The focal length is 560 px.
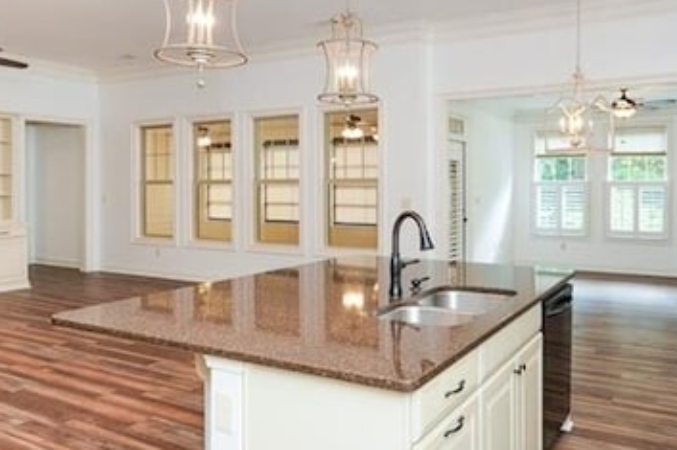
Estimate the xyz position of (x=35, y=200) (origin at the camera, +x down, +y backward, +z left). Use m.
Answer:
(-0.44, -10.05, 4.83)

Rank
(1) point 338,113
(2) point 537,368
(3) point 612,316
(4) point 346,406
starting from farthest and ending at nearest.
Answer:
(1) point 338,113, (3) point 612,316, (2) point 537,368, (4) point 346,406

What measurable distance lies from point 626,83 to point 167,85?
236 inches

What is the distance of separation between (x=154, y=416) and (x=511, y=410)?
7.31 ft

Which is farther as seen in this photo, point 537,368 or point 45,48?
point 45,48

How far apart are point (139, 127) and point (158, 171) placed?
677 millimetres

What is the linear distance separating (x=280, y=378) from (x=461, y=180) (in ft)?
21.0

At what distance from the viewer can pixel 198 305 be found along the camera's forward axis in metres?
2.34

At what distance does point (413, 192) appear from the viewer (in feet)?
19.6

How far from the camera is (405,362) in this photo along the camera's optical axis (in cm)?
157

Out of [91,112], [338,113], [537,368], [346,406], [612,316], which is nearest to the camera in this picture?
[346,406]

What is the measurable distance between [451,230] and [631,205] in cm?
336

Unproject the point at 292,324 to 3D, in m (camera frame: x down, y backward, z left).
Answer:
(0.34, -2.02, 0.14)

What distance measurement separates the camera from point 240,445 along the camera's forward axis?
1.80 m

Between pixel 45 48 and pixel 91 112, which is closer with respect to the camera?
pixel 45 48

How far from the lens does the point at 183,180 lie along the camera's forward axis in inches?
317

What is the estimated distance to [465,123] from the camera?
767 centimetres

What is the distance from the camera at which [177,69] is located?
8074mm

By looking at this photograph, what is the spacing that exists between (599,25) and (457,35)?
144 cm

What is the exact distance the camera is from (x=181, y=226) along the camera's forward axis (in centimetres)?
813

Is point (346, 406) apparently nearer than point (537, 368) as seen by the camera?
Yes

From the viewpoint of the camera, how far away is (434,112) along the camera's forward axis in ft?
19.3

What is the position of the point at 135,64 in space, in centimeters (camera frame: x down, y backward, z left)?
(-221, -811, 270)
